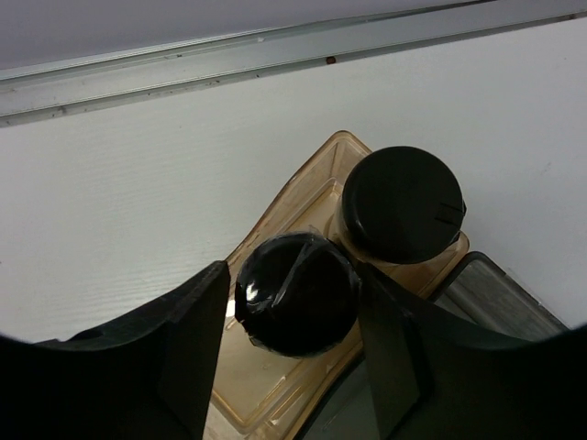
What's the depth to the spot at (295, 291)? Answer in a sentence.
It's 111 millimetres away.
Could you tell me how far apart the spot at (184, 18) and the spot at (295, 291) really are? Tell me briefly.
Around 211 millimetres.
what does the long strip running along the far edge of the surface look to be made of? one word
Metal
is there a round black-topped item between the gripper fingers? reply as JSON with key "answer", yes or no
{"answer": "yes"}
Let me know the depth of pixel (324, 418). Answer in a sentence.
It's about 207 millimetres away.
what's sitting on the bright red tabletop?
tabletop is white, not red; trays are on it
